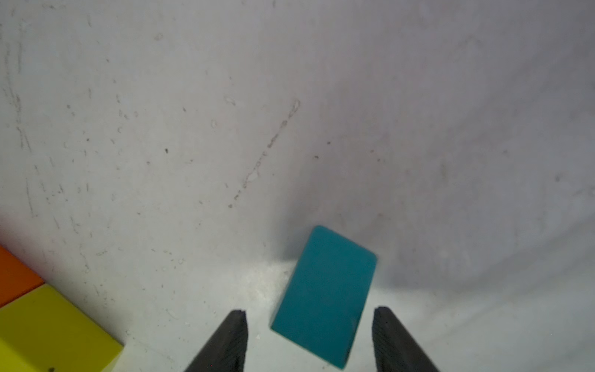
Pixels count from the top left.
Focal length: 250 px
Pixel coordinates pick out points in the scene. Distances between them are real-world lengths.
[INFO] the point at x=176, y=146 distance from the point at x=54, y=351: 5 inches
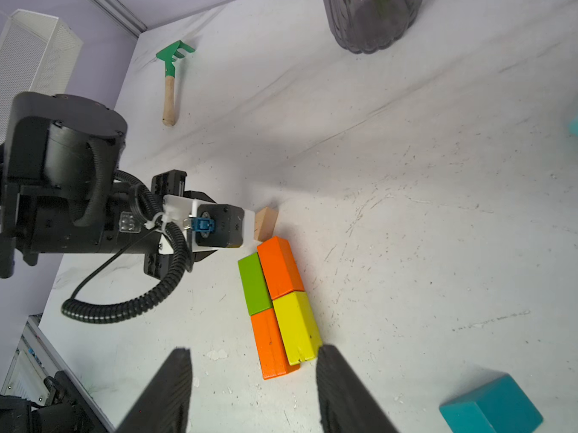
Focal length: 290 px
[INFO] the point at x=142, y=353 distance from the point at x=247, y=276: 9 inches
